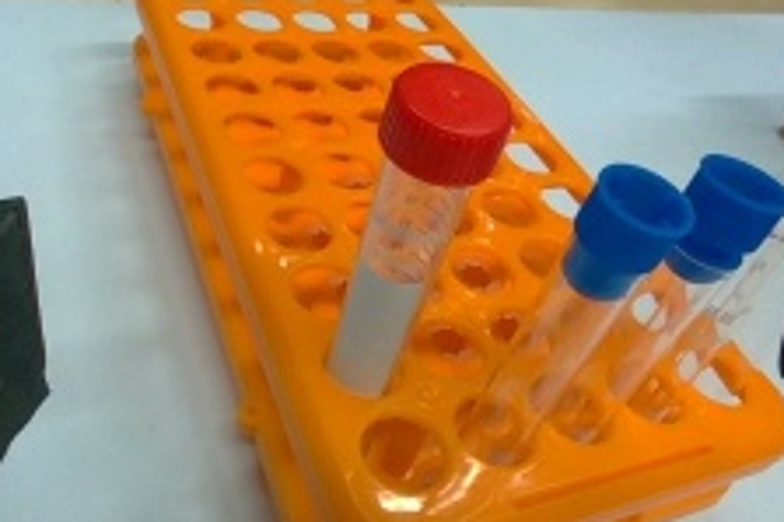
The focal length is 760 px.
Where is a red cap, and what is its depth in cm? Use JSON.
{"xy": [446, 120], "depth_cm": 11.9}
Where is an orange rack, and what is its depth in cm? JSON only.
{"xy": [274, 50], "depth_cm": 27.6}
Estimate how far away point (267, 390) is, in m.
0.185
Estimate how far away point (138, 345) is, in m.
0.220
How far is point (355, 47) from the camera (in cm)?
28.4
